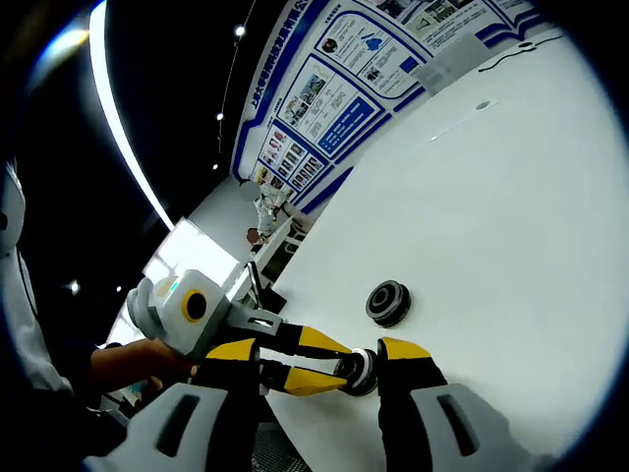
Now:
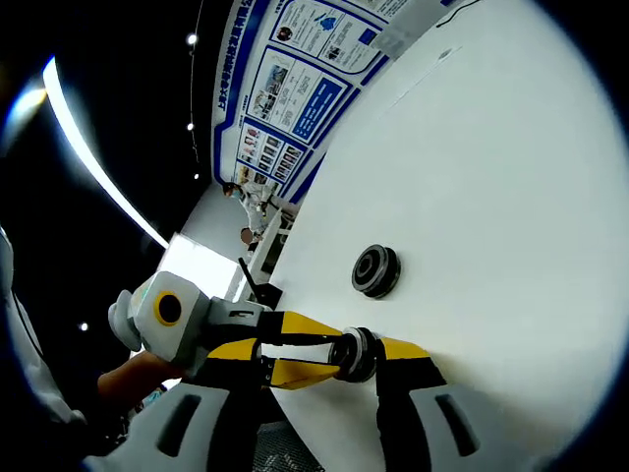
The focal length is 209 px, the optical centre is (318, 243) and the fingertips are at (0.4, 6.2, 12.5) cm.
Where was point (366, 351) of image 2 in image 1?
[371, 371]
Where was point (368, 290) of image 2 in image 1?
[379, 319]
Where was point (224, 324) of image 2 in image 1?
[242, 329]
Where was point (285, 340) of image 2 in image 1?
[298, 351]
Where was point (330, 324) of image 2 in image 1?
[341, 343]
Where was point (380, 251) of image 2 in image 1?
[396, 287]
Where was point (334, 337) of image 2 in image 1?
[344, 354]
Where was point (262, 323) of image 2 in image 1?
[280, 333]
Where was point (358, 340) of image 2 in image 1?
[365, 360]
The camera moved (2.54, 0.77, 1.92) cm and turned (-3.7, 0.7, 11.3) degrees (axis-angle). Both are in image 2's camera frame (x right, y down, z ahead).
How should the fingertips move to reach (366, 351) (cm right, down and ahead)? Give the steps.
Same point in image 1: (371, 371)
Lens distortion: too large to triangulate
Depth by eye ≈ 12.2 cm
Right of the camera ≈ 3.1 cm
Down from the camera ≈ 7.2 cm
From the fingertips = (right, down, depth) - fingertips = (3.1, 7.2, 12.2) - (0.4, 6.2, 12.5) = (2.7, 1.0, -0.3) cm
Between the fingers? maybe
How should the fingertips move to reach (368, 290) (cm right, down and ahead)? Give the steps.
Same point in image 1: (379, 319)
Lens distortion: too large to triangulate
Depth by eye ≈ 15.5 cm
Right of the camera = (x - centre x) · depth / focal length = (368 - 318) · 15.5 / 209 = 3.7 cm
Down from the camera = (y - centre y) · depth / focal length = (290 - 243) · 15.5 / 209 = 3.5 cm
From the fingertips = (right, down, depth) - fingertips = (3.7, 3.5, 15.5) - (0.4, 6.2, 12.5) = (3.3, -2.7, 3.0) cm
Between the fingers? no
